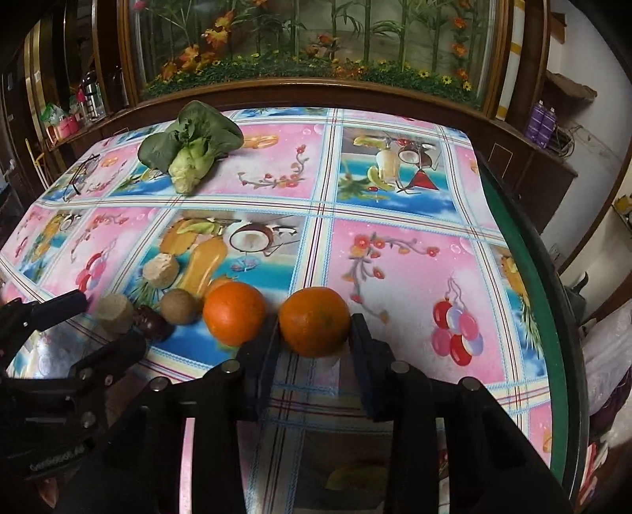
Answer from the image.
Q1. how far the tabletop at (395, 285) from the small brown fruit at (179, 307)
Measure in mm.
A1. Approx. 125mm.

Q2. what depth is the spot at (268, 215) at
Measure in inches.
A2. Approx. 7.2in.

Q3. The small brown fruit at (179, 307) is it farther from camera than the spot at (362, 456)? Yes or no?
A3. Yes.

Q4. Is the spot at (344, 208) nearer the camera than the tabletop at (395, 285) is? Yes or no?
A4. No.

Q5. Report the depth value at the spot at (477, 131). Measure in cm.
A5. Approx. 74.7cm.

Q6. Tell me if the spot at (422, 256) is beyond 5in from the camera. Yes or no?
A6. Yes.

